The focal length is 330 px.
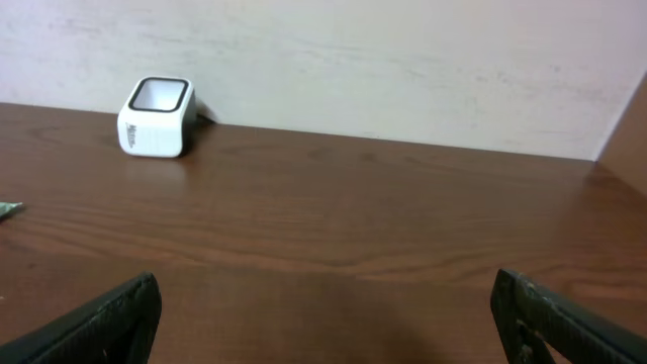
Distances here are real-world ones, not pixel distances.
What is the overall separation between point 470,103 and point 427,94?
0.271 feet

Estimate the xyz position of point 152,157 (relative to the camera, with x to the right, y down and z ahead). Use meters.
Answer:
(-0.247, -0.034, 0.478)

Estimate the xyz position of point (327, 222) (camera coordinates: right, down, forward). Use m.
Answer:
(0.008, 0.050, 0.389)

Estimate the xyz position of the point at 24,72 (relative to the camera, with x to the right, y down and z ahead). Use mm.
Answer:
(-513, -188, 564)

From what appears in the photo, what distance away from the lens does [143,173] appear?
0.440 m

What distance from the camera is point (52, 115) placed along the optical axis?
1.847ft

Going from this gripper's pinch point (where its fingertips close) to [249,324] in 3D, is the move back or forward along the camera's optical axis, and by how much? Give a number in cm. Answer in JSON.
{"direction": "forward", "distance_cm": 17.1}

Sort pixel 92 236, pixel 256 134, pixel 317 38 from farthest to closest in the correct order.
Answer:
pixel 256 134 → pixel 317 38 → pixel 92 236

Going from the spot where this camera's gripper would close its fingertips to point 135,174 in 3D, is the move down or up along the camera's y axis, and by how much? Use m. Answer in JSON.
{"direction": "up", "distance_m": 0.043}

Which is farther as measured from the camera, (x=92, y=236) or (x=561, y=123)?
(x=561, y=123)

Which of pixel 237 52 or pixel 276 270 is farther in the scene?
pixel 237 52

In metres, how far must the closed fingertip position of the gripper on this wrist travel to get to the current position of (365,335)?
0.199

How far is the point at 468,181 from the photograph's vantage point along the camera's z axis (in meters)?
0.515

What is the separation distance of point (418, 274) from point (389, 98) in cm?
34.9

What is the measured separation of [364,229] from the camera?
1.264ft

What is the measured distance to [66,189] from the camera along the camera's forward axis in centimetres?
39.3

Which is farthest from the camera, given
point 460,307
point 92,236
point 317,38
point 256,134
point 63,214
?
point 256,134

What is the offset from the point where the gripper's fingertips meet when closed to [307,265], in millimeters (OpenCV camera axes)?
(-12, 50, 232)

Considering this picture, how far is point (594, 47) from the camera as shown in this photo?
0.536 metres

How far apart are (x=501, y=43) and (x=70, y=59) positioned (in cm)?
72.5

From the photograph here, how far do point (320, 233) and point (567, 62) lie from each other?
0.521 metres

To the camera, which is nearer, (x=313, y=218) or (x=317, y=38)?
(x=313, y=218)

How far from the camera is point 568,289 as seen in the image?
33.5 centimetres

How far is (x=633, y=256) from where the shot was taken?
1.291ft

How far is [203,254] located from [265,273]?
67mm

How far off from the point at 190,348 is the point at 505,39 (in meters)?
0.608

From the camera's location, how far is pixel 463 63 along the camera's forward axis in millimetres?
551
